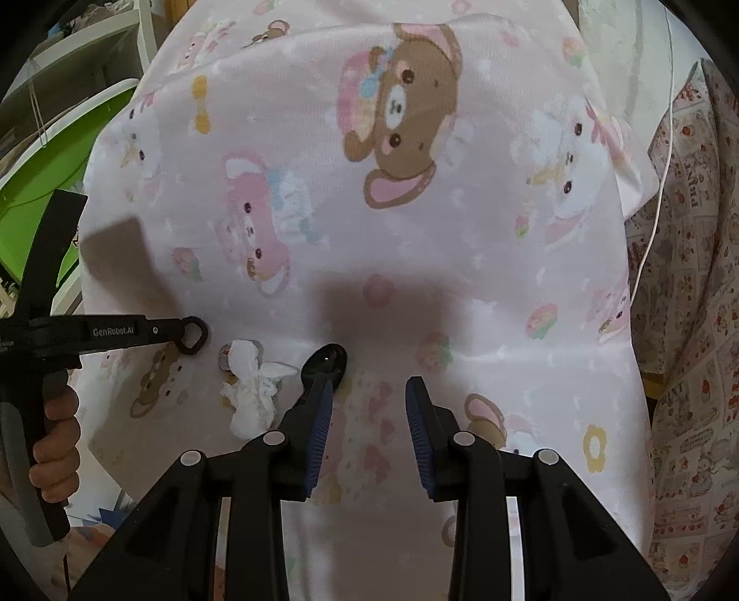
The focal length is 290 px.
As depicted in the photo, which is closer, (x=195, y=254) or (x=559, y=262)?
(x=559, y=262)

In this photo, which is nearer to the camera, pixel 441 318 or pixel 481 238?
pixel 481 238

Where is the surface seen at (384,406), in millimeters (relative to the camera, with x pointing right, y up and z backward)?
(10, -62, -176)

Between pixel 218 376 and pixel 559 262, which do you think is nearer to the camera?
pixel 559 262

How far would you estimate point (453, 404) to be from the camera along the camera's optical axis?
0.172 meters

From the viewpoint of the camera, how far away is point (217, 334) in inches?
8.47

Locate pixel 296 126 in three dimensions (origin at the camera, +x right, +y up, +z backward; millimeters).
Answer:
(-34, 86, -109)

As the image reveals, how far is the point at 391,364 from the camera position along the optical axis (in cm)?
19.3

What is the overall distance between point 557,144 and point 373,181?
9.5cm

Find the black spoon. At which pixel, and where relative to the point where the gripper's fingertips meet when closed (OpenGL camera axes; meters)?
[329,359], offset (-0.028, 0.004, -0.060)

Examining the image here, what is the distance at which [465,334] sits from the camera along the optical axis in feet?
0.609

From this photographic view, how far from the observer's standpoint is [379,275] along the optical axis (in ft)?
0.533

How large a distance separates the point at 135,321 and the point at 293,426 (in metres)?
0.123

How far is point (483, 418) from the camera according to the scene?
0.163m

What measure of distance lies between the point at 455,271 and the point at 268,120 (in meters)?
0.129

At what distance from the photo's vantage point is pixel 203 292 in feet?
0.657

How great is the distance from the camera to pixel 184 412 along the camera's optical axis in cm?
17.8

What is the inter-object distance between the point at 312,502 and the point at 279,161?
0.190 meters
